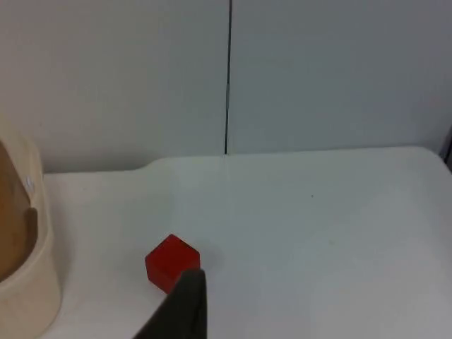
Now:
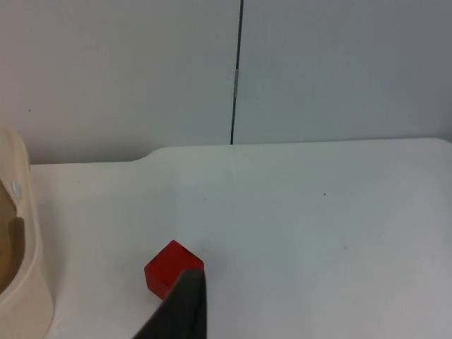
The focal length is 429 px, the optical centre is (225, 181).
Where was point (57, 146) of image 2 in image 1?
[65, 155]
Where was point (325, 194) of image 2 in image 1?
[314, 197]
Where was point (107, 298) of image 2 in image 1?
[110, 289]
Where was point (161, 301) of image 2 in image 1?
[161, 294]
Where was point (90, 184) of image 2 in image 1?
[95, 189]
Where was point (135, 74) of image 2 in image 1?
[137, 86]
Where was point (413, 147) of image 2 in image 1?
[396, 155]
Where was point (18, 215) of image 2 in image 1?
[31, 205]
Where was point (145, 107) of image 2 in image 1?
[147, 117]
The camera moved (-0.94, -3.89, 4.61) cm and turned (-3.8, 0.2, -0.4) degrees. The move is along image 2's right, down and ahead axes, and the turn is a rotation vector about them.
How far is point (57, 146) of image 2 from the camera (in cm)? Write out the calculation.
Match in image 1: (65, 155)
Lens distortion: small
Corrected for the turn = (65, 155) rotated by (3.8, -0.2, 0.4) degrees = (63, 125)
Disparity in y = 125 − 146 = -21 px
Pixels from centre = 125 − 181 = -56 px
Depth = (focal length × move down − pixels from centre × move ahead) ÷ disparity = (429 × (-3.89) − (-56) × 4.61) ÷ (-21) = (-1668.81 − (-258.16)) ÷ (-21) = -1410.65 ÷ (-21) = 67.2 cm
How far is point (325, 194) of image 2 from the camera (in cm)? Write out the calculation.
Match in image 1: (314, 197)
Lens distortion: small
Corrected for the turn = (314, 197) rotated by (3.8, -0.2, 0.4) degrees = (312, 169)
Disparity in y = 169 − 194 = -25 px
Pixels from centre = 169 − 181 = -12 px
Depth = (focal length × move down − pixels from centre × move ahead) ÷ disparity = (429 × (-3.89) − (-12) × 4.61) ÷ (-25) = (-1668.81 − (-55.32)) ÷ (-25) = -1613.49 ÷ (-25) = 64.5 cm
